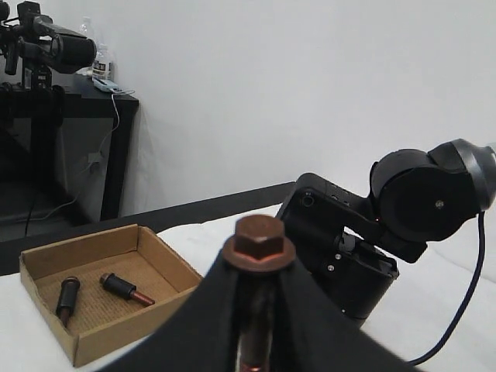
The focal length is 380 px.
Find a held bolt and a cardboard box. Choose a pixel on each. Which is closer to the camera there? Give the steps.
Held bolt: pixel (259, 242), depth ≈ 9.7 cm
Cardboard box: pixel (46, 313), depth ≈ 39.1 cm
Comparison: 9.7 < 39.1
Closer to the camera: held bolt
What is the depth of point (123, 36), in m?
1.353
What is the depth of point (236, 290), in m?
0.097
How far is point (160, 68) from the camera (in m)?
1.213
